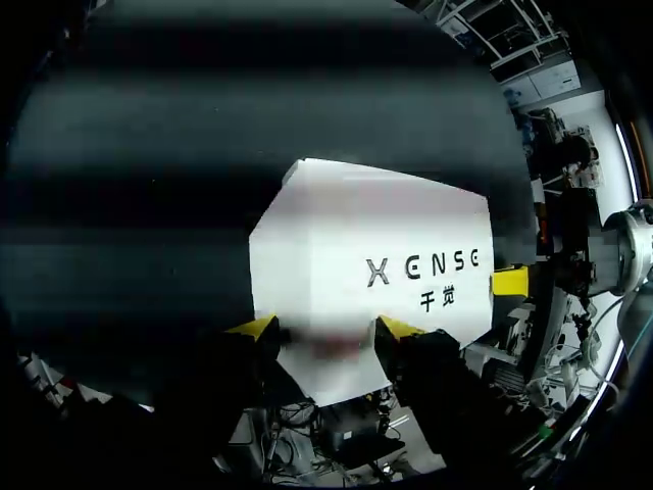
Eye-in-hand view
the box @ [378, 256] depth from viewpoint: 4.6in
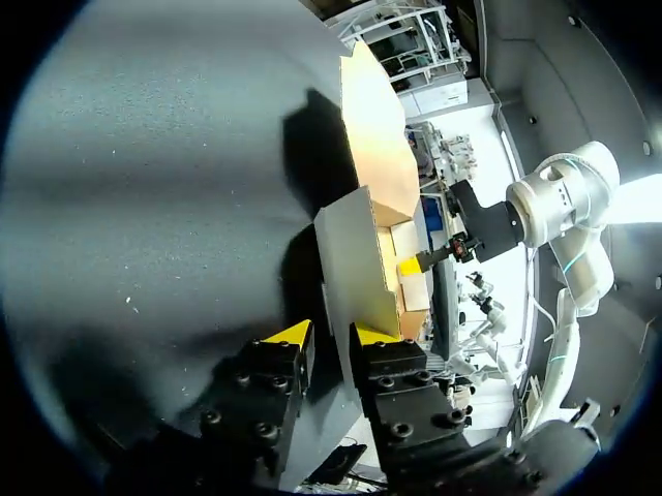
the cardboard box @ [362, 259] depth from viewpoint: 4.5in
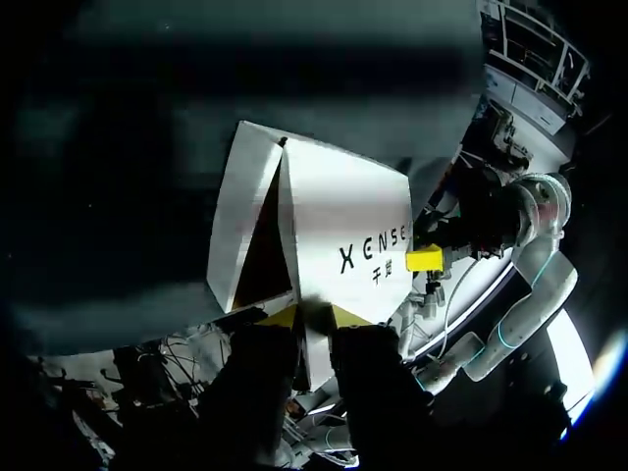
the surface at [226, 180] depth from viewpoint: 4.7in
